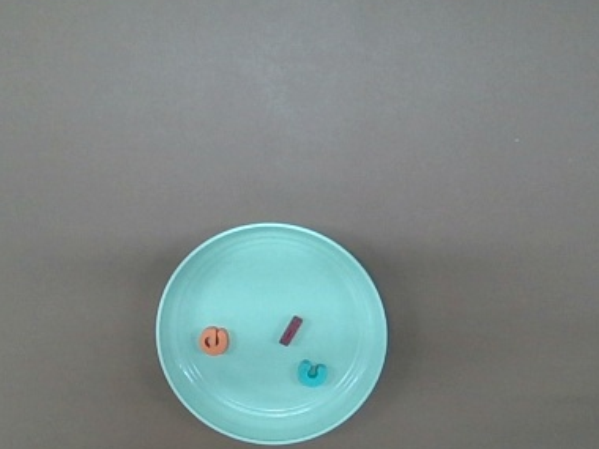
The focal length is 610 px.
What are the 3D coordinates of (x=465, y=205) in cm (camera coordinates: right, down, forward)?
(14.1, -1.5, 53.0)

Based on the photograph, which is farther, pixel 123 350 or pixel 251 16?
pixel 123 350

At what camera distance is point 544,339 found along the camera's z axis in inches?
21.47

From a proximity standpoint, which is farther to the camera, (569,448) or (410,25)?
(569,448)

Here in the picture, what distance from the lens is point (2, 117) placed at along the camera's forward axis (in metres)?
0.516

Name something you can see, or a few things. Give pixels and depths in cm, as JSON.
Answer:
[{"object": "green plate", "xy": [234, 413], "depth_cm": 53.9}]

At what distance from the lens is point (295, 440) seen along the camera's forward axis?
52.8cm

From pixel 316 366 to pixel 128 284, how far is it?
0.182 meters

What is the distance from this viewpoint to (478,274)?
53.8 cm

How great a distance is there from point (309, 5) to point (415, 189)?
0.175 metres

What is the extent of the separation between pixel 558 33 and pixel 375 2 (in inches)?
5.93

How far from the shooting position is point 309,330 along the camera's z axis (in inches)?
21.14

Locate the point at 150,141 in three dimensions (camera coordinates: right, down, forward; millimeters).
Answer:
(-127, -71, 520)

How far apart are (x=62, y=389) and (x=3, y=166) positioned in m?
0.209

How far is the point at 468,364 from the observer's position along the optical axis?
21.57 inches

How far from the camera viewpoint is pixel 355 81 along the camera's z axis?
1.694 feet

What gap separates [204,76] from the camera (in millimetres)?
514
